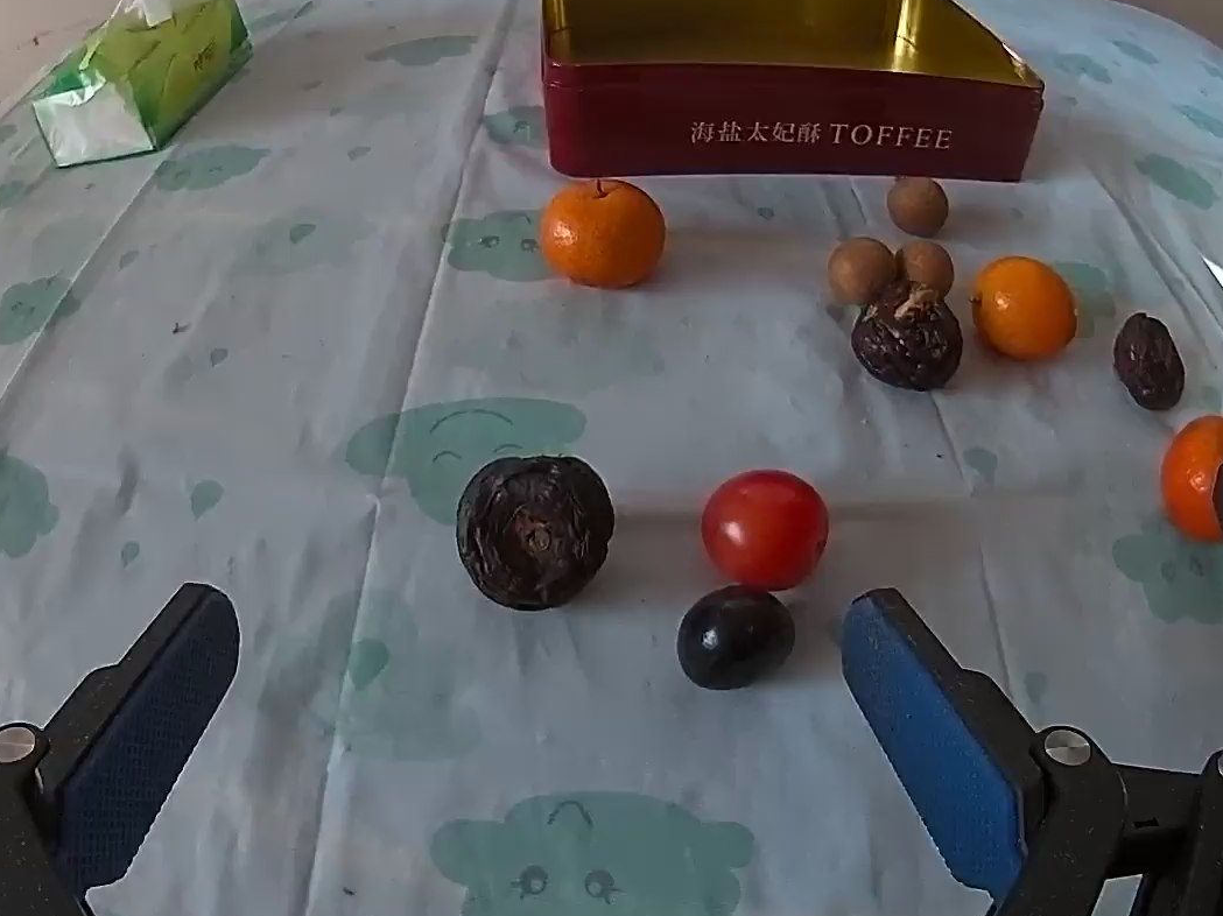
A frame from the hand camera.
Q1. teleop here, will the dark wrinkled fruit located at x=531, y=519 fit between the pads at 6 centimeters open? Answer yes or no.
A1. yes

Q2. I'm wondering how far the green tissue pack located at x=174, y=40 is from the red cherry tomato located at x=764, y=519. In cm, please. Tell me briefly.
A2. That's roughly 41.9 centimeters.

